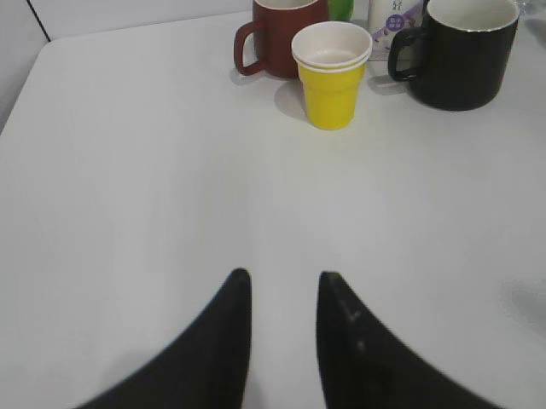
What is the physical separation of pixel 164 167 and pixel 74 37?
13.39 inches

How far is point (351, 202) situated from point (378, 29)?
0.735 feet

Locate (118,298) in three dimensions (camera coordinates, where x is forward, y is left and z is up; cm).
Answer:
(32.2, 11.8, -8.3)

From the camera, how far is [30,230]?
378mm

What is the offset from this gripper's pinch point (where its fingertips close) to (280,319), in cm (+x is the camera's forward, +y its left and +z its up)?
(17.6, -0.2, -5.5)

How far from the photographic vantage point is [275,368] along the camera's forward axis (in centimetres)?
27.4

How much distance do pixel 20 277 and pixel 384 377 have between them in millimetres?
358

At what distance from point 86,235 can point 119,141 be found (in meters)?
0.124

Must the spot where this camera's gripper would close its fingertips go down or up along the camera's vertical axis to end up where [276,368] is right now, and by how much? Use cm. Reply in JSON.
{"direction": "down", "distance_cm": 8.0}

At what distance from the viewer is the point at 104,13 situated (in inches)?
23.61

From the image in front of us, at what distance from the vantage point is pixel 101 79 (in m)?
0.535

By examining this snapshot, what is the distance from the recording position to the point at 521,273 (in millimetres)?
298

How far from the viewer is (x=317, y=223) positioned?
0.347 meters

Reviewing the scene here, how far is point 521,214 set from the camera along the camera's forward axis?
33.0cm

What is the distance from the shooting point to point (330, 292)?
10.3 centimetres

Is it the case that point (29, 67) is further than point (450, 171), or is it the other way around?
point (29, 67)

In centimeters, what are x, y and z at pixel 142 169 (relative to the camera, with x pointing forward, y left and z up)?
(41.6, 12.9, 2.0)

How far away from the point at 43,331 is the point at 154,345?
3.44 inches

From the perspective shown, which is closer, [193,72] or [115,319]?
[115,319]

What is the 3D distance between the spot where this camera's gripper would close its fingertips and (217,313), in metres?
0.032

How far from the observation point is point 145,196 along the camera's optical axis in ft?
1.281

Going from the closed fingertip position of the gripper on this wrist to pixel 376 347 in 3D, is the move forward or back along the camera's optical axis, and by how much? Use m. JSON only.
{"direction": "back", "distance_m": 0.040}

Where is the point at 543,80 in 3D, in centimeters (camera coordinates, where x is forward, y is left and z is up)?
(43.5, -27.8, 11.3)

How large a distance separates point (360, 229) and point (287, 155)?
110 mm

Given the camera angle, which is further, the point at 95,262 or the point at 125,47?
the point at 125,47
